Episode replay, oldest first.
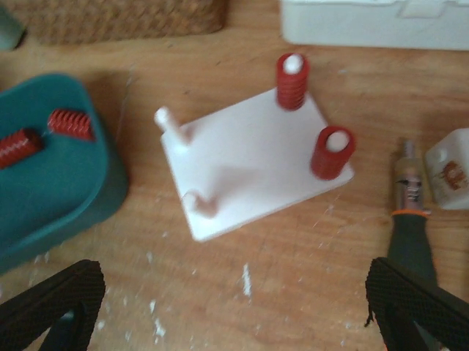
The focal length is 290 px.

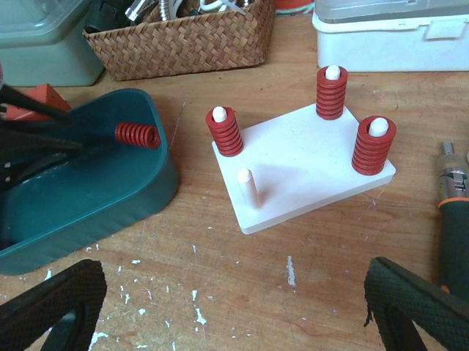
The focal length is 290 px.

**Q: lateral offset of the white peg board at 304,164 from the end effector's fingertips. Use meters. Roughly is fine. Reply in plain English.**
Compared with the fingertips, the white peg board at 304,164 sits off to the side by 0.07 m right.

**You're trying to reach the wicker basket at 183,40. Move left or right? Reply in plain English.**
Relative to the gripper, the wicker basket at 183,40 is on the left.

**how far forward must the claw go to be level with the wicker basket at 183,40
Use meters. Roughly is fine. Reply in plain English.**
Moving straight along its axis, the tool tip reaches the level of the wicker basket at 183,40 after 0.35 m.

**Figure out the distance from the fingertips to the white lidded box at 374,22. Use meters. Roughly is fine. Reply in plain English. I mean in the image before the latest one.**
The distance separating the white lidded box at 374,22 from the fingertips is 0.30 m.

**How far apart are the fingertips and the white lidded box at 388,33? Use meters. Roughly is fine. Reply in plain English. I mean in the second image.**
The gap between the jaw tips and the white lidded box at 388,33 is about 0.33 m.

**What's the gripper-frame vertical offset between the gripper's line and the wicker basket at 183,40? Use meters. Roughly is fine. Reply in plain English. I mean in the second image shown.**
The vertical component of the wicker basket at 183,40's offset from the gripper axis, in the wrist image, is 0.06 m up.

